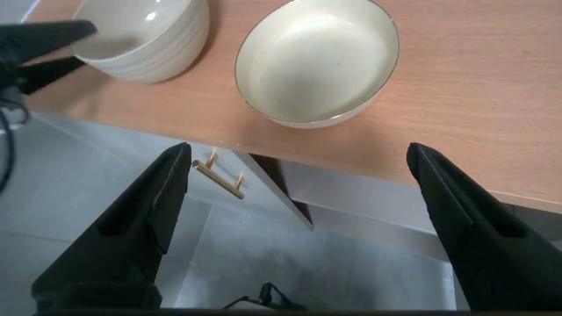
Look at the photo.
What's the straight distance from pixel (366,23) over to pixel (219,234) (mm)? 954 mm
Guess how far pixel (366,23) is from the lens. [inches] 11.2 in
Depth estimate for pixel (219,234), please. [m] 1.079 m
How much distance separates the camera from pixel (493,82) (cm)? 24.4 cm
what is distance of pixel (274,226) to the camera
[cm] 102.2 cm
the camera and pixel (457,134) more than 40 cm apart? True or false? false
